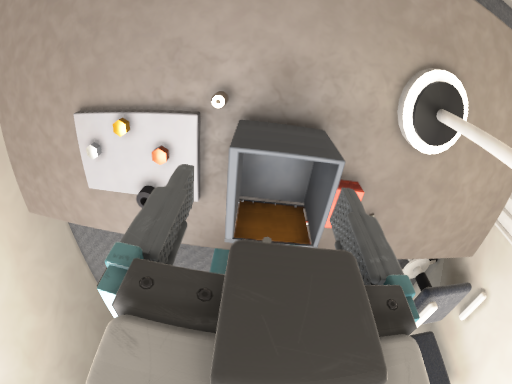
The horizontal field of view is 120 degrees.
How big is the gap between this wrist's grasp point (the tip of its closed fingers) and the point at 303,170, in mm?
382

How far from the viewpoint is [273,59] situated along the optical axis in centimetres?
41.3

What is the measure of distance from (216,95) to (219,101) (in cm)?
2.9

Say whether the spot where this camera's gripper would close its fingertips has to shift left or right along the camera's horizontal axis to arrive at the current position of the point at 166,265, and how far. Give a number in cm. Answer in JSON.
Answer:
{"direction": "left", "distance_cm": 3.5}

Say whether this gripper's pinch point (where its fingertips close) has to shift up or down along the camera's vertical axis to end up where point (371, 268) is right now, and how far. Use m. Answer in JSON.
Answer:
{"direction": "down", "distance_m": 0.032}

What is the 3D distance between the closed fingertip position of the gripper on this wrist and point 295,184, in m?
0.395

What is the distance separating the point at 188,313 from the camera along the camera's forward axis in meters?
0.058

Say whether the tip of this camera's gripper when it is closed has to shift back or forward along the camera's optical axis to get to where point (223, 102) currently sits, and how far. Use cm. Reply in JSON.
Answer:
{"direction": "forward", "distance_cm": 27.1}

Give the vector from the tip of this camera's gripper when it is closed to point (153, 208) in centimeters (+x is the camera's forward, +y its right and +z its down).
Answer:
(-5.1, -5.4, 0.6)

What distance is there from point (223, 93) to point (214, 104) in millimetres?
29

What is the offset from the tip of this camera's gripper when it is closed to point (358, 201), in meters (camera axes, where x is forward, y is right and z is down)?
(-0.019, 0.055, 0.004)

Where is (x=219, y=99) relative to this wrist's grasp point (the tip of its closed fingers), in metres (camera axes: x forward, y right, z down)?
(0.299, -0.079, -0.184)

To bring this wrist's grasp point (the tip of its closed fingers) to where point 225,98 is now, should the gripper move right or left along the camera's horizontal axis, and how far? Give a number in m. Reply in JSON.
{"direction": "left", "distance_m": 0.063}

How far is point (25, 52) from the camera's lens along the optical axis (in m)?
0.362

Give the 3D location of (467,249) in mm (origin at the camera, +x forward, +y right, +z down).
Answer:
(682, 821, 223)

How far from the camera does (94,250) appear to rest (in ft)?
6.068

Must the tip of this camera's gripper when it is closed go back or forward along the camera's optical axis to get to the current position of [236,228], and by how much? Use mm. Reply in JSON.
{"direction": "forward", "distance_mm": 322}

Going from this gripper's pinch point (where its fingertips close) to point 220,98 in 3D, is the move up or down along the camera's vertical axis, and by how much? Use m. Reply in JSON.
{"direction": "up", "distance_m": 0.174}

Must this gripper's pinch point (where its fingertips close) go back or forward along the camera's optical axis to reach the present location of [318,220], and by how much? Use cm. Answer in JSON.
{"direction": "forward", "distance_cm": 27.2}

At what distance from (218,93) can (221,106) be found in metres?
0.025
